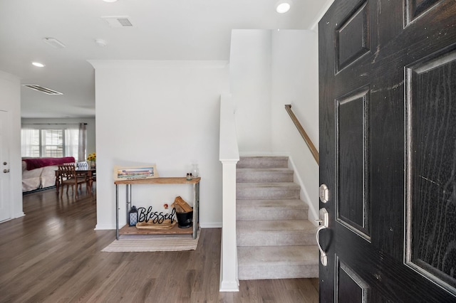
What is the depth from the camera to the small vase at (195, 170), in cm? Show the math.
Edge pixels: (195, 163), (195, 177)
Actual size across the view ≈ 21.8 cm
Size in the image = 177 − 163 = 14 px
Focal length ≈ 210 px
Distance from the camera = focal length × actual size ÷ size in the image = 210 × 21.8 ÷ 14 = 327.0 cm
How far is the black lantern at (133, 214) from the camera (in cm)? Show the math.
Edge pixels: (133, 205), (133, 226)
Actual size across the view ≈ 29.0 cm
Size in the image = 226 − 205 = 21 px
Distance from the camera = focal length × actual size ÷ size in the image = 210 × 29.0 ÷ 21 = 290.0 cm
